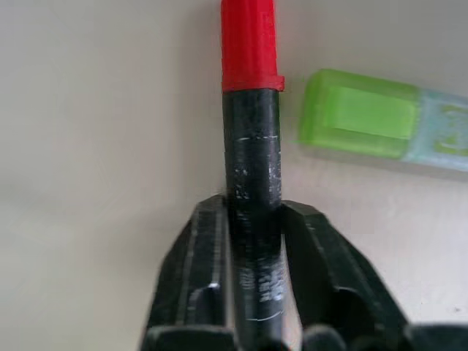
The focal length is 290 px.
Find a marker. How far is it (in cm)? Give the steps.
Position in the image: (252, 83)
Edges: (227, 175), (280, 174)
Apparent span = sqrt((280 - 227)**2 + (175 - 174)**2) = 53 px
True span ~ 1.7 cm
Depth = focal length * true span / apparent span = 290 * 1.7 / 53 = 9.3 cm
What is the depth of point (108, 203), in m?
0.102
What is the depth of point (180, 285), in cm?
6.1
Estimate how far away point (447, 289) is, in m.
0.126
